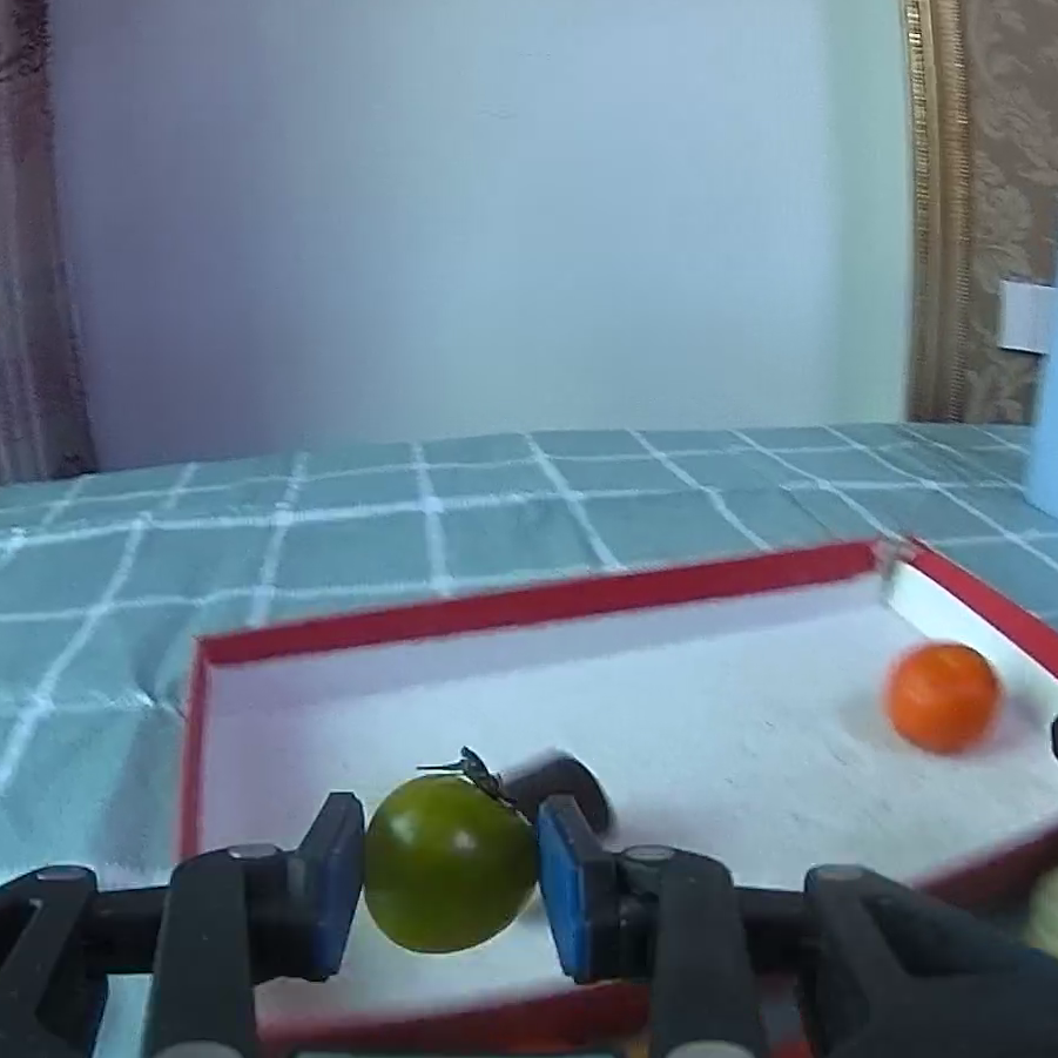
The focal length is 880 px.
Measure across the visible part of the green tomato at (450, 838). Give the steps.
Real size ≈ 3.2 cm
Edge pixels: (450, 773), (450, 951)
Apparent size = 951 − 773 = 178 px
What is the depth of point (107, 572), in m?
0.47
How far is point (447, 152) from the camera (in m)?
1.07
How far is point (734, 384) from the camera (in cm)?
113.7
